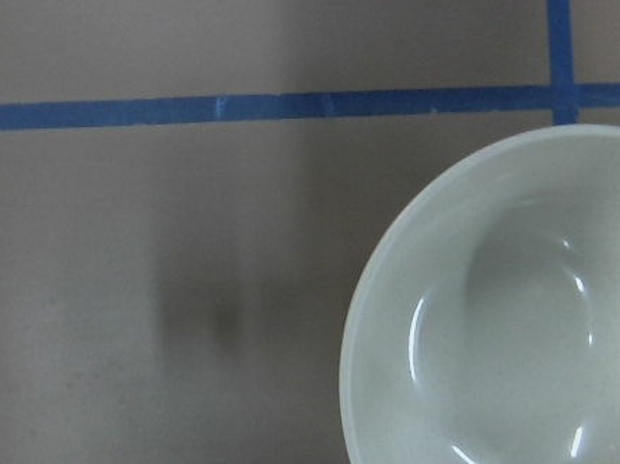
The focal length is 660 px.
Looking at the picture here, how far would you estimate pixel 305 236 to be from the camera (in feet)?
0.819

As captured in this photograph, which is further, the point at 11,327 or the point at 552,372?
the point at 552,372

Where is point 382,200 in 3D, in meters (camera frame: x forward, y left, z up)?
(0.253, -0.028, 0.012)

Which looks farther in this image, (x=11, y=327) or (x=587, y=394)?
(x=587, y=394)

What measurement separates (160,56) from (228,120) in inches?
1.33

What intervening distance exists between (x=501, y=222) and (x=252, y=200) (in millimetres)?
92

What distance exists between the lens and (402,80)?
0.833 ft

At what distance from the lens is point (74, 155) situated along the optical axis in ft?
0.784

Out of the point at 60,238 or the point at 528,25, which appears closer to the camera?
the point at 60,238

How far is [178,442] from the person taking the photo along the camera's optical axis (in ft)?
0.802

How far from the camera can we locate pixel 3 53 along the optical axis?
236 millimetres

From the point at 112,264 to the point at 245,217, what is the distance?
0.172 feet

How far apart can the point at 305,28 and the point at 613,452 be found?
203 millimetres

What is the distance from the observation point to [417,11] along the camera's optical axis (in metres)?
0.254

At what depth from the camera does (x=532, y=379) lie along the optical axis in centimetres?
26.1

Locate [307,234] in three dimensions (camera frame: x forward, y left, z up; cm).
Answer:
(25.0, 0.1, -0.1)

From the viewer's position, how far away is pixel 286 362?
0.249 meters

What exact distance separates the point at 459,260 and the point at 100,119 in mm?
144

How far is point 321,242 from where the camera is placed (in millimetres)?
250

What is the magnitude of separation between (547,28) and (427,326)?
0.125 metres

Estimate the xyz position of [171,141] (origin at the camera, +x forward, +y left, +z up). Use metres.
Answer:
(0.243, 0.051, 0.033)
